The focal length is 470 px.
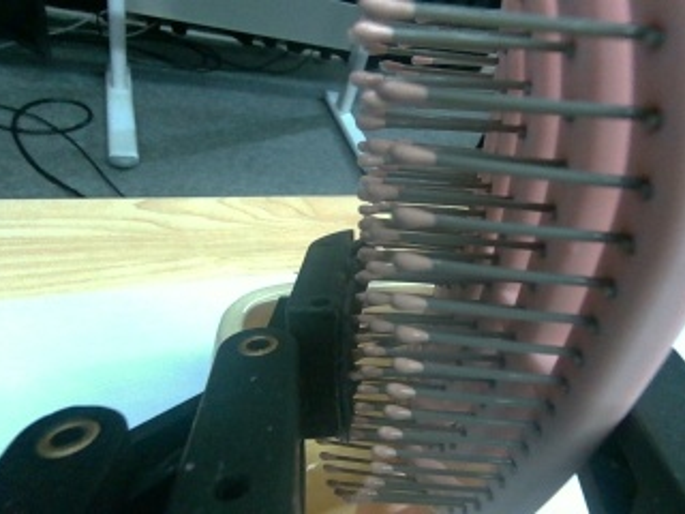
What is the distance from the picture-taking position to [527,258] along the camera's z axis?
0.062 meters

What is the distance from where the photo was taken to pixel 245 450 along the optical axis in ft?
0.182

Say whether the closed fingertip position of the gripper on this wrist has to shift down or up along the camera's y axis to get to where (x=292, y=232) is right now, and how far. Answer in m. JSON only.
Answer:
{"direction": "up", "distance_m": 0.026}

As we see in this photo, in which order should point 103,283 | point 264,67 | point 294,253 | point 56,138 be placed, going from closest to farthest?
point 103,283
point 294,253
point 56,138
point 264,67

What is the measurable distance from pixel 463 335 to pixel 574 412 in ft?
0.061

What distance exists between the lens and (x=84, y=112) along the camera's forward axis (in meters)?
1.347

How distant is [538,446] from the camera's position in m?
0.069

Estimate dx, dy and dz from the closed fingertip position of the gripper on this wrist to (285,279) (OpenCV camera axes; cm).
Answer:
(-5.2, 0.6, 17.6)

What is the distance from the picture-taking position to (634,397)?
5.9cm

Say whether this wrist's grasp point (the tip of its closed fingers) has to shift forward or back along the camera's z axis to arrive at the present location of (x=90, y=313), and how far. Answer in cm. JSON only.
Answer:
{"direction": "forward", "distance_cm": 12.5}

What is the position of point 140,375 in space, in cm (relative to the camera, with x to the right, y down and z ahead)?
(-9.3, 5.5, 22.2)

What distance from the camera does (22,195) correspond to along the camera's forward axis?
1092 mm

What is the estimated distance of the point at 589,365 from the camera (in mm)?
59

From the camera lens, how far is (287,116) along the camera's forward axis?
1647 millimetres

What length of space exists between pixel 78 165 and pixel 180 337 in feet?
3.768

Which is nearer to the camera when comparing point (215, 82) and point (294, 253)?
point (294, 253)

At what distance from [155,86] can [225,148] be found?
1.193ft

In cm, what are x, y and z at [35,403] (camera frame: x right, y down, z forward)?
(-12.7, 6.1, 20.2)

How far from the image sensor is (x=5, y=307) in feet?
0.750

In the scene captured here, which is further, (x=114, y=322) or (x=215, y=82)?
(x=215, y=82)

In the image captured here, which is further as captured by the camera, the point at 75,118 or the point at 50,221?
the point at 75,118

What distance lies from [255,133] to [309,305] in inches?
59.76

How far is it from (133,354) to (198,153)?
1.232 m

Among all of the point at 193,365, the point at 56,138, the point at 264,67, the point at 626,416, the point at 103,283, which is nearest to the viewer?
the point at 626,416

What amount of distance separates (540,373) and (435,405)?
19 millimetres

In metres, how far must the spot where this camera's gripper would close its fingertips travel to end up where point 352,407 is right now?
0.038

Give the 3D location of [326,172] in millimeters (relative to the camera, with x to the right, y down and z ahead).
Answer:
(-48, -268, 1483)
